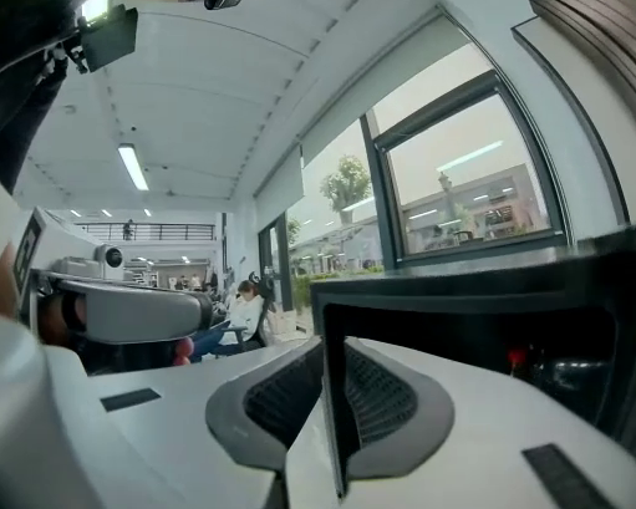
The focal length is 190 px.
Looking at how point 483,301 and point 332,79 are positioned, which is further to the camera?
point 332,79

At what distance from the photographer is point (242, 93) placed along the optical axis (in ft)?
4.932

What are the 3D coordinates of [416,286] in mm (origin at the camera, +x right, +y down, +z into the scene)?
(95, 32, 169)

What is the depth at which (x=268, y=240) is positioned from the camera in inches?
120.29

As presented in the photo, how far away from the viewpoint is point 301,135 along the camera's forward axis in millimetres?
1896

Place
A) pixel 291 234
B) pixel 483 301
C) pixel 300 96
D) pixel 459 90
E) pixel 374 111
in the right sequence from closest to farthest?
pixel 483 301 < pixel 459 90 < pixel 374 111 < pixel 300 96 < pixel 291 234

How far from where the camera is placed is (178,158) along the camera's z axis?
2.263 metres

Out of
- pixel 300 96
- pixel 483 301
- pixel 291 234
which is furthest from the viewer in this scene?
pixel 291 234

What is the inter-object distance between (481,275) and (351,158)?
1.503m

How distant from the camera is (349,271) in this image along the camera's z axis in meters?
1.538

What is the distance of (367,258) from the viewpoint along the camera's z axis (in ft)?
4.426

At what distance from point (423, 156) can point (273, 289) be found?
1.893 m

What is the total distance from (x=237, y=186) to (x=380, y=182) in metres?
3.133

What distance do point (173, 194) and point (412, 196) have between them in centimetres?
353.4

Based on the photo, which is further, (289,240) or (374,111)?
(289,240)

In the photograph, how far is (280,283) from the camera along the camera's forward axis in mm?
2471

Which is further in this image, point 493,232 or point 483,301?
point 493,232

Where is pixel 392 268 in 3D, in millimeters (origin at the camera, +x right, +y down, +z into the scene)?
(440, 84, 1060)

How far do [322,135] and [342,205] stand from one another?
721 millimetres

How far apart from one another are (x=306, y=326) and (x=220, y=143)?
2.631 meters

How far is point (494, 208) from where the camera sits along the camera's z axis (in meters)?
0.662

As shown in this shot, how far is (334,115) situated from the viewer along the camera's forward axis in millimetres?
1421

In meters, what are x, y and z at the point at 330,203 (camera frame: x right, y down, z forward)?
(0.111, -0.464, 1.666)
